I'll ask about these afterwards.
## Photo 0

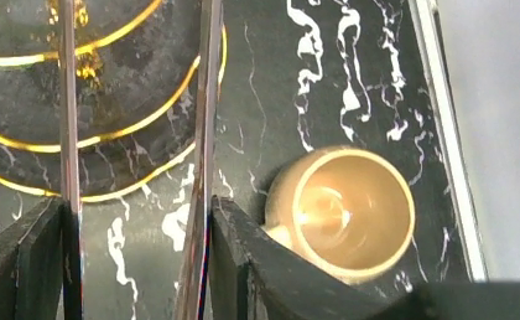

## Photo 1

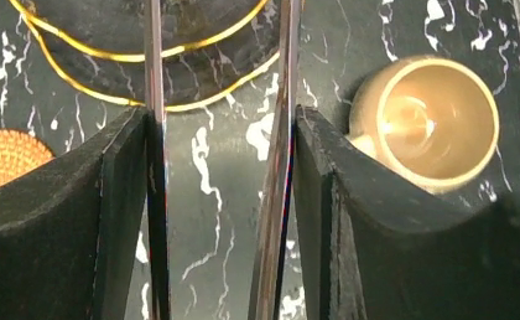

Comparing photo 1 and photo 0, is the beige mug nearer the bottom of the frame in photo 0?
yes
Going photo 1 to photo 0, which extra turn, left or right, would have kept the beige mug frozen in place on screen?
left
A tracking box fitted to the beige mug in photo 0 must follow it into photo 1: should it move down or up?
up
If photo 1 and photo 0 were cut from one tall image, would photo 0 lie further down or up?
up
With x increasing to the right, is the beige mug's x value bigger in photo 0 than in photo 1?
no
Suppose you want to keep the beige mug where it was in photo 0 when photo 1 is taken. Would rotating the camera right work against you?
no
